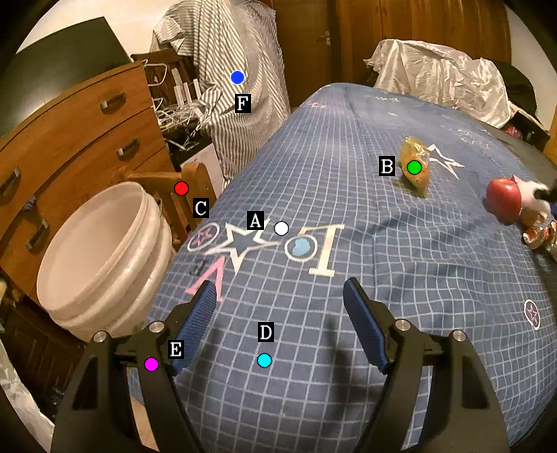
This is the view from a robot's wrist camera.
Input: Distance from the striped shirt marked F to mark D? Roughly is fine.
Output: 131 cm.
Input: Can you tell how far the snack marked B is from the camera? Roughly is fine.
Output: 24 cm.
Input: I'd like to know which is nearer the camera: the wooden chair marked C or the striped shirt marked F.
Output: The wooden chair.
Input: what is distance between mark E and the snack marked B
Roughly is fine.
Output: 32 cm.
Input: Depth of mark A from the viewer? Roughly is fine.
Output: 21 cm.
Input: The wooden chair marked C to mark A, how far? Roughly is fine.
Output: 19 cm.
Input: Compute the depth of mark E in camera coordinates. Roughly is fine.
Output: 5 cm.
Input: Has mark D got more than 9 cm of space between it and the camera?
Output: Yes.
